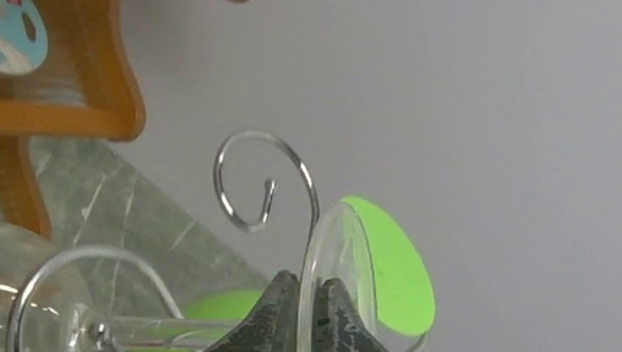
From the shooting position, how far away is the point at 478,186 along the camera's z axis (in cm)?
67.7

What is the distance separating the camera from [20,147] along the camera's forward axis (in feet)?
1.750

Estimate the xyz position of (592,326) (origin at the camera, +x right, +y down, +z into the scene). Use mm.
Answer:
(387, 206, 825)

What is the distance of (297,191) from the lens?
2.332 ft

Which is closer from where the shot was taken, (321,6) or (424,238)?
(321,6)

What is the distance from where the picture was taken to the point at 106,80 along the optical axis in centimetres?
47.3

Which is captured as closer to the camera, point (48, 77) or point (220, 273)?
point (48, 77)

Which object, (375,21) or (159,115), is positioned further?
(159,115)

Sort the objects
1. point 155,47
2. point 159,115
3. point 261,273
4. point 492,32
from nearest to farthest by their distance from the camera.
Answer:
point 492,32 < point 155,47 < point 159,115 < point 261,273

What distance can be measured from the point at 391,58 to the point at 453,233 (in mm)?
249

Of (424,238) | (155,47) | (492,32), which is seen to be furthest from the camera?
(424,238)

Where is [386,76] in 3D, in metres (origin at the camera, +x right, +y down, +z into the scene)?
(0.073, -0.094, 0.598)

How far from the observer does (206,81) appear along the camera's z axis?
24.47 inches

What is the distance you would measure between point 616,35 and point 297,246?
421 mm

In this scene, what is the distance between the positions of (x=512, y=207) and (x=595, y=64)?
19.1cm

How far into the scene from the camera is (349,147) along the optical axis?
660 millimetres

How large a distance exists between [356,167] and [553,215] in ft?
0.763

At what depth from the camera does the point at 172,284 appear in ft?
2.192

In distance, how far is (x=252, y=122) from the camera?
649 millimetres

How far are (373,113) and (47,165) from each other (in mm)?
317

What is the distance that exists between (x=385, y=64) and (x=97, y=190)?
312 millimetres

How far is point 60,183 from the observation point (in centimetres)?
60.3

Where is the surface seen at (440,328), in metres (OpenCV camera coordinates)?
(0.183, 0.214, 0.860)
